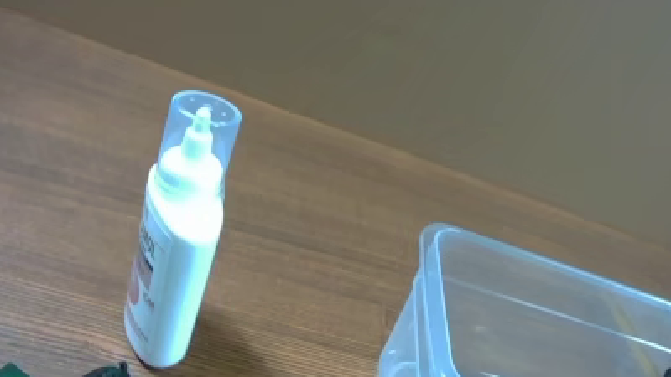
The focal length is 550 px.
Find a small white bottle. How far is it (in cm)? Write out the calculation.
Pixel: (185, 183)
Endpoints: (141, 222), (219, 236)
Span in pixels = sqrt((219 - 141)^2 + (236 - 222)^2) = 79 px
Actual span: about 3.4 cm
Distance = focal length * actual span / span in pixels = 550 * 3.4 / 79 = 23.7 cm
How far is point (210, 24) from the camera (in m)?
0.550
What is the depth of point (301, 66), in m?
0.576
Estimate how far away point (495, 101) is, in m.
0.601
